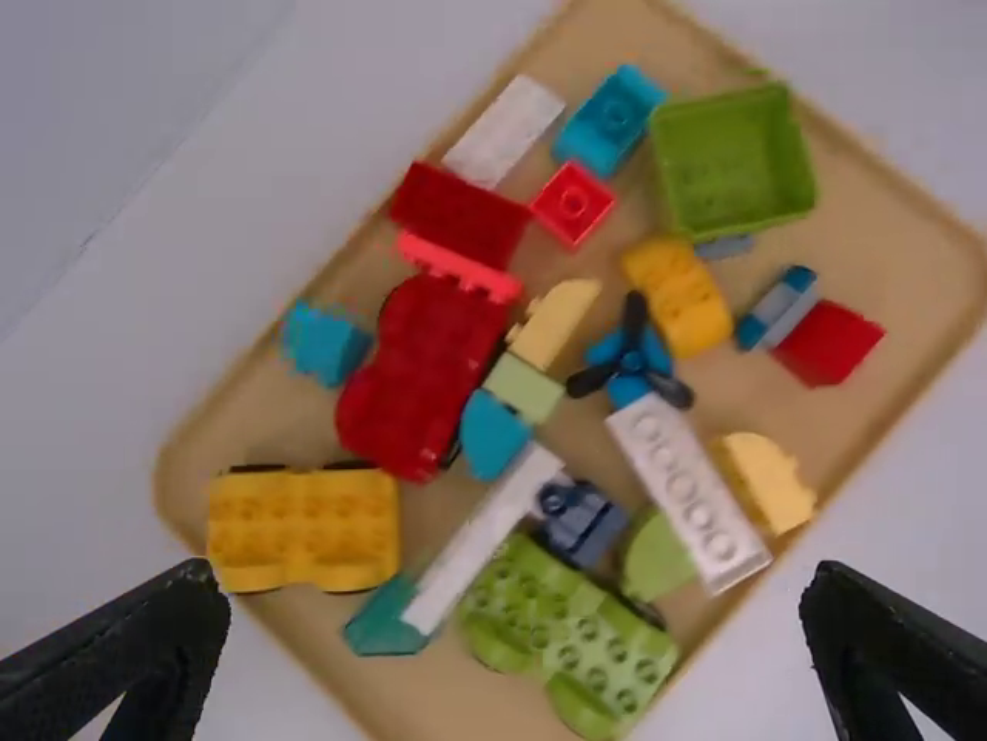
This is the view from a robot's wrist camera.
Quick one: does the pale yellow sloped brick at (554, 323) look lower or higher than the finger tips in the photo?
Higher.

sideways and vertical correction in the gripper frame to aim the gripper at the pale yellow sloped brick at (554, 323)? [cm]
Right by 2.2cm; down by 3.2cm.

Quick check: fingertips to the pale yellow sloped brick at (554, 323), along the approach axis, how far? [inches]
7.9in.

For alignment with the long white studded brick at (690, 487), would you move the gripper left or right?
Right.

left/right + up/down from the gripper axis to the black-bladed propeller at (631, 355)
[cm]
Right by 5.9cm; down by 4.6cm.

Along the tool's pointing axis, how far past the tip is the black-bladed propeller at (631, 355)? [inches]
7.6in.

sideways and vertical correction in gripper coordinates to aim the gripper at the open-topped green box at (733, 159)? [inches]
Right by 4.1in; up by 1.6in.

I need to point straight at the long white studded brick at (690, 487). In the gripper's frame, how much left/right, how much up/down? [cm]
Right by 8.7cm; down by 10.1cm.

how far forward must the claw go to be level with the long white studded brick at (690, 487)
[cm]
16.4cm.

